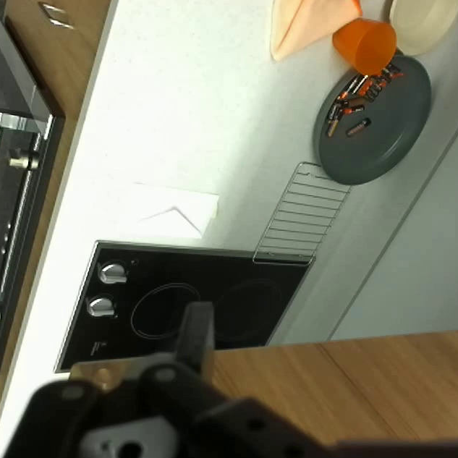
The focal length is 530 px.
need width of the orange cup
0.081 m
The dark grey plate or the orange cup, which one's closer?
The orange cup
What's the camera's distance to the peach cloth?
0.723 m
